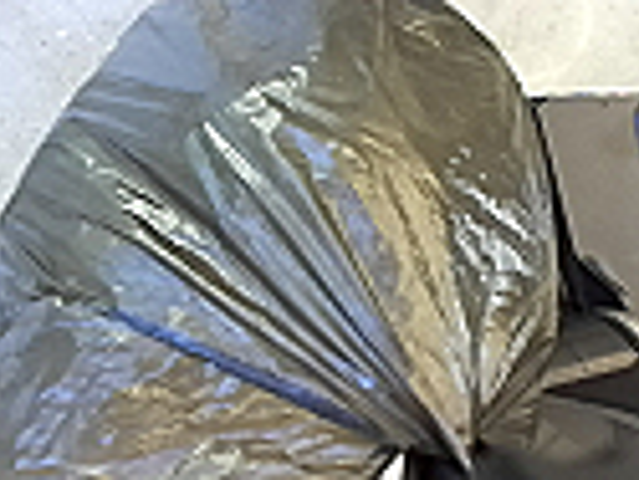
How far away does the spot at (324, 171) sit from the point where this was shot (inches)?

about 5.5 in

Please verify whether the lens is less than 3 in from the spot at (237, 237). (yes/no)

no

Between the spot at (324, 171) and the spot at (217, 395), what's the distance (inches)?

about 2.8 in

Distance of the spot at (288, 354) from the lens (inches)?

about 5.0 in

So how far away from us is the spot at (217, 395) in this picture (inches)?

about 5.2 in

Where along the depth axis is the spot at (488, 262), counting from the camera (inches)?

about 5.8 in

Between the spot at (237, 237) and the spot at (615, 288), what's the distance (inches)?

about 17.8 in

